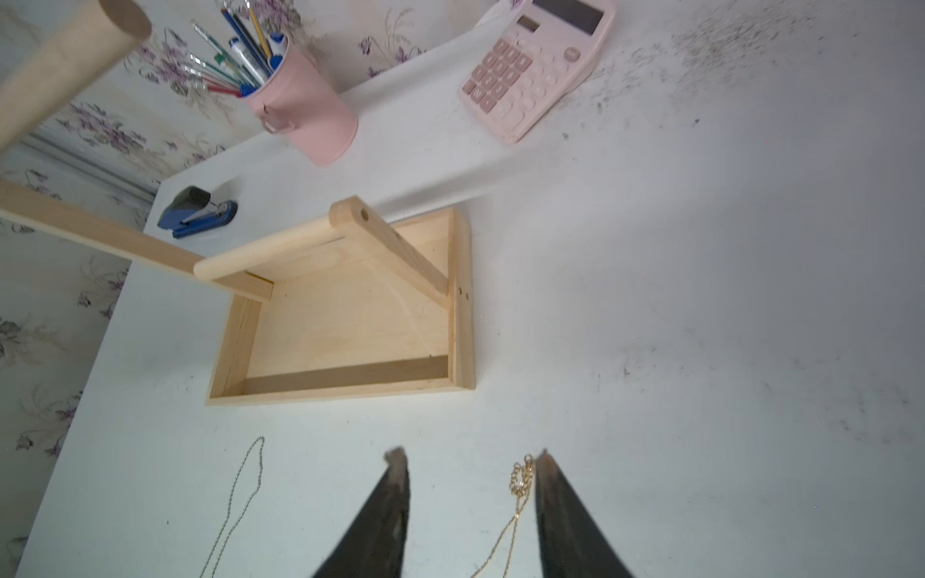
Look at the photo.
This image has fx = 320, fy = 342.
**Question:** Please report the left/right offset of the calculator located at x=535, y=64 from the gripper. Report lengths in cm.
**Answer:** 6.9 right

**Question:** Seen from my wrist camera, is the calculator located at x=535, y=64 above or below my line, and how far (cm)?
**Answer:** 13.0 up

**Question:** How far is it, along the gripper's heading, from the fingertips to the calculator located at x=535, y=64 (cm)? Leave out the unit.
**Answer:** 33.8

